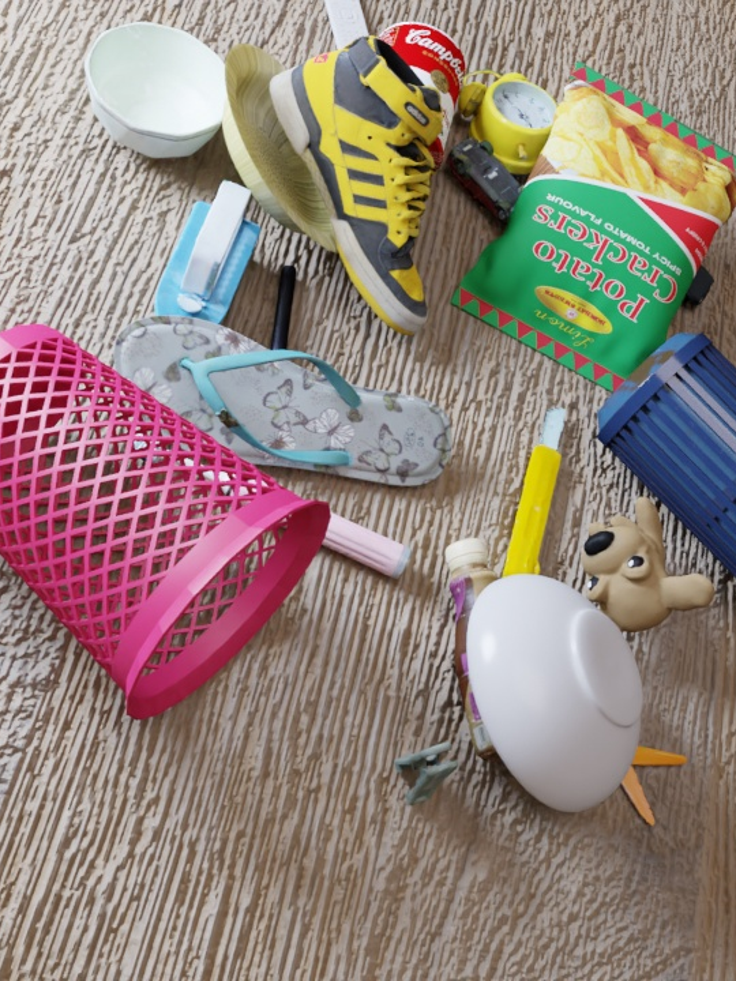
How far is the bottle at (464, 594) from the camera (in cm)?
94.6
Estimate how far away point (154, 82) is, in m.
1.006
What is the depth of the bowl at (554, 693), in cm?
89.8
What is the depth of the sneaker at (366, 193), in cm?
102.8
